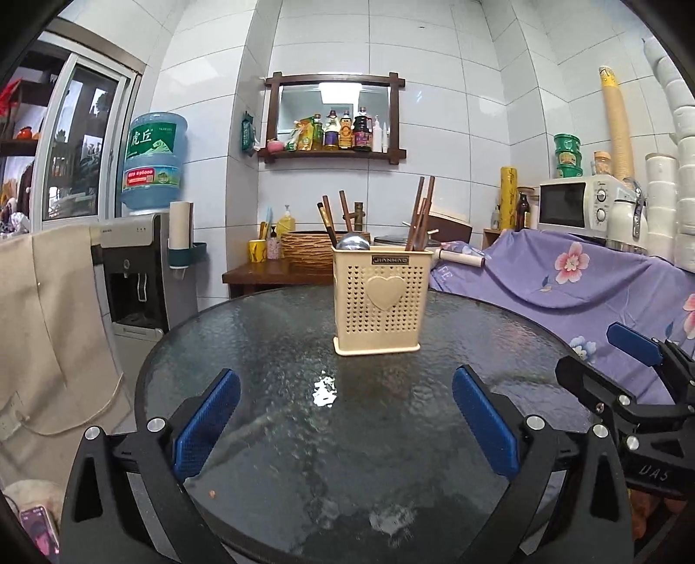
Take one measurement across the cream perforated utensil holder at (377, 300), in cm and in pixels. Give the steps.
Actual size ≈ 13.5 cm
Edge pixels: (334, 301), (425, 300)
Apparent size = √((425 - 334)² + (301 - 300)²) = 91 px
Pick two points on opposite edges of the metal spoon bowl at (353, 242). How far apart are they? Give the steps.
Actual size ≈ 4.0 cm
Edge pixels: (339, 241), (368, 241)
Apparent size = 368 - 339 = 29 px
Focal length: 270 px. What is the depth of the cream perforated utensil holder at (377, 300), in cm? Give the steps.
Depth = focal length · actual size / apparent size = 270 · 13.5 / 91 = 40.1 cm
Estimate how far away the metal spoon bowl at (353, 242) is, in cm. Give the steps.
Depth = focal length · actual size / apparent size = 270 · 4.0 / 29 = 37.2 cm
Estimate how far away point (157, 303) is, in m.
0.774
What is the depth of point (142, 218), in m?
0.683
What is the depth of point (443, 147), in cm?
126.9
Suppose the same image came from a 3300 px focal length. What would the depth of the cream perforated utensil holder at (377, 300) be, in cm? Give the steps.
Depth = focal length · actual size / apparent size = 3300 · 13.5 / 91 = 489.6 cm
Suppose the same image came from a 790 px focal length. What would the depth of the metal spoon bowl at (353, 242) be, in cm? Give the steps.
Depth = focal length · actual size / apparent size = 790 · 4.0 / 29 = 109.0 cm
